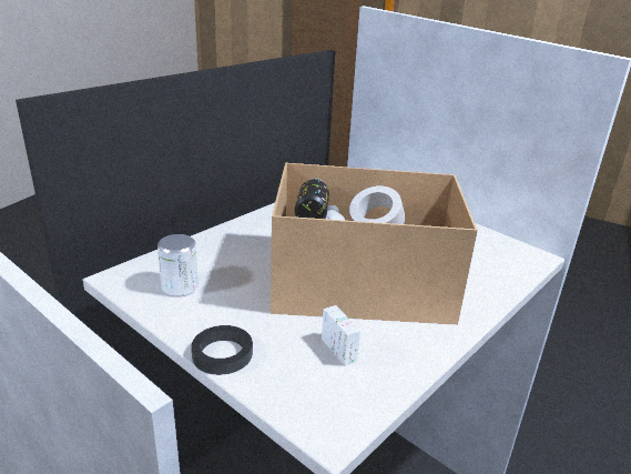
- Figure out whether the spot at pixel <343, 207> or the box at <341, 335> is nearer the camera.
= box at <341, 335>
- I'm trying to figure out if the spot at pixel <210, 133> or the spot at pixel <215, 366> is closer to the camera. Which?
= spot at pixel <215, 366>
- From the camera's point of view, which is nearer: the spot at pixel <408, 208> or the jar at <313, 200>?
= jar at <313, 200>
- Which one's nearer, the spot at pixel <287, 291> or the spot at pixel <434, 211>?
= spot at pixel <287, 291>
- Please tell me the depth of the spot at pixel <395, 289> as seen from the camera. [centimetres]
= 111.5
